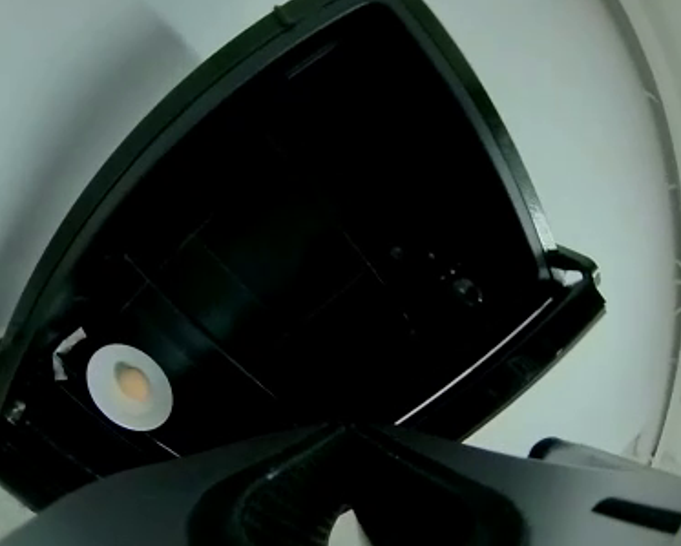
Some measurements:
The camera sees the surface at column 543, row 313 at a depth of 24.2cm.
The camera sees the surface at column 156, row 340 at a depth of 53.9cm.
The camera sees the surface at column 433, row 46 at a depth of 18.8cm.
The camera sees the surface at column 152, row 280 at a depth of 50.2cm.
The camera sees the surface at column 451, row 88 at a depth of 20.1cm.
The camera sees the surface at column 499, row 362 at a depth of 24.1cm.
